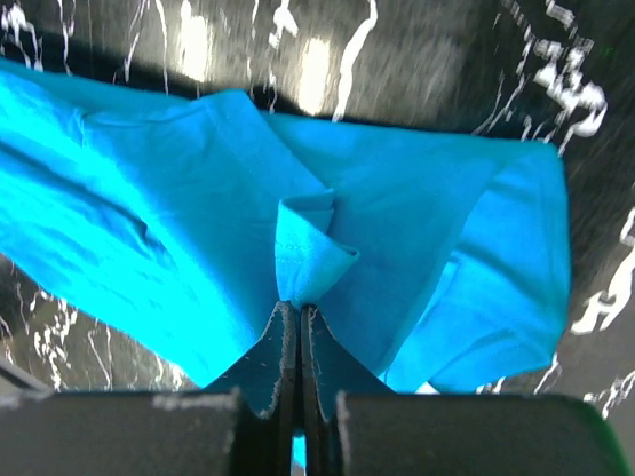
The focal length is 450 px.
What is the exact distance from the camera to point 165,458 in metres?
0.030

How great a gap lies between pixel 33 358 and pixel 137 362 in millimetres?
180

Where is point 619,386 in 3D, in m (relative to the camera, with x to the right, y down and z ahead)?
(0.144, 0.071, 0.213)

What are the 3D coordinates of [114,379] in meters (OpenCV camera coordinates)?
(-0.194, 0.135, 0.416)

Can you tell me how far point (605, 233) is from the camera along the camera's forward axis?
0.190m

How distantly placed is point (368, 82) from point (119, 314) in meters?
0.268

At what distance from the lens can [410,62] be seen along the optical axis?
195 mm

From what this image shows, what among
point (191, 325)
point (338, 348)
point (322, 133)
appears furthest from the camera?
point (191, 325)

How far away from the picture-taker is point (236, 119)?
233 mm

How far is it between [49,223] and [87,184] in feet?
0.212

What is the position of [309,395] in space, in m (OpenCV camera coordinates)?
(-0.001, 0.028, 0.077)

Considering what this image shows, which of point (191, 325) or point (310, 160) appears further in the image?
point (191, 325)

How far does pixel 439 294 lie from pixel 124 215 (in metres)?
0.220

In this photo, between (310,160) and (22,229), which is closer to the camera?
(310,160)

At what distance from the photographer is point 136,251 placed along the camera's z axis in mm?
312

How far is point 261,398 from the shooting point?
72mm

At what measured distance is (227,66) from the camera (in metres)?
0.232

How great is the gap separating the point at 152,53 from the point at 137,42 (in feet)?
0.036

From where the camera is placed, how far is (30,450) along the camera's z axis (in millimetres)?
30

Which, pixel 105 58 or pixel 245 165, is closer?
pixel 245 165

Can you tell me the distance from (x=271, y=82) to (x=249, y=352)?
164 millimetres

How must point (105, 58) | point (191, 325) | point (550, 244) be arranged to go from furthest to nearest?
point (191, 325) → point (105, 58) → point (550, 244)

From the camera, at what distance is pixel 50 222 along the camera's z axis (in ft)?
1.139
